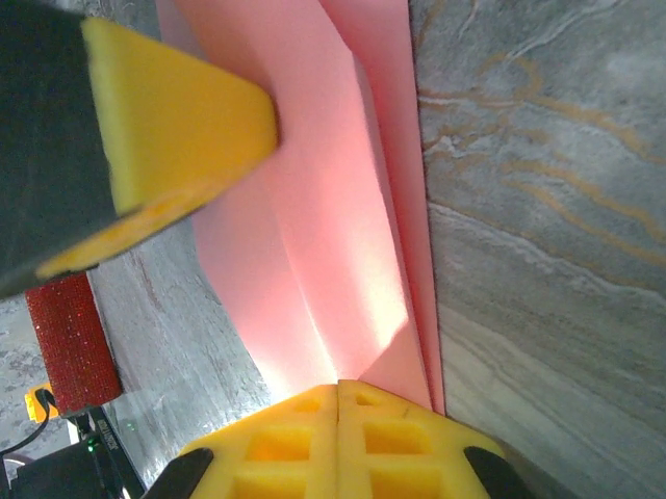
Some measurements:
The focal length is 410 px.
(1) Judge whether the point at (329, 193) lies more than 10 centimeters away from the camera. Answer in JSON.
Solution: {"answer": false}
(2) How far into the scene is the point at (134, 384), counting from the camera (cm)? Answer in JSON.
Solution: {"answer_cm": 25.8}
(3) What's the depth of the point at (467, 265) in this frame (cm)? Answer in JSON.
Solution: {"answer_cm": 6.7}
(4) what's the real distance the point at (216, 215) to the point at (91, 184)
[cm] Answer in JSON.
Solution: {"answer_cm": 5.7}
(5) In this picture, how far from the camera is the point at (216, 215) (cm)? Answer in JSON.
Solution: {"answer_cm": 13.0}
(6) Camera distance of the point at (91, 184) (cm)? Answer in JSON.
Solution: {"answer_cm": 7.3}
